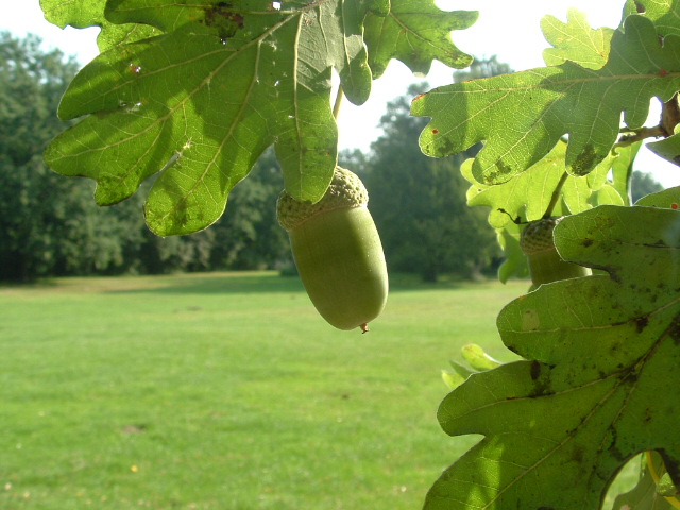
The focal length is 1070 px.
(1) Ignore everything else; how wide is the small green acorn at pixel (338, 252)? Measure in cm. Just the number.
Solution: 1.7
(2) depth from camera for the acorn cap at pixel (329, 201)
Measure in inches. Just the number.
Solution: 8.1
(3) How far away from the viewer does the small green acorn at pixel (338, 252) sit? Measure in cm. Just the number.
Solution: 20.5
